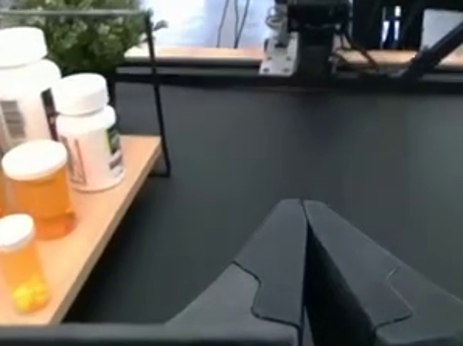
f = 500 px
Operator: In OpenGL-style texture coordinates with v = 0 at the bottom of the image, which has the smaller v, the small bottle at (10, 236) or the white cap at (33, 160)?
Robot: the small bottle
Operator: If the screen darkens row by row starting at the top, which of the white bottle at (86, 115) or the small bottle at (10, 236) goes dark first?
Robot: the white bottle
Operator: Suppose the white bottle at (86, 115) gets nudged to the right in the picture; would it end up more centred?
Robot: yes
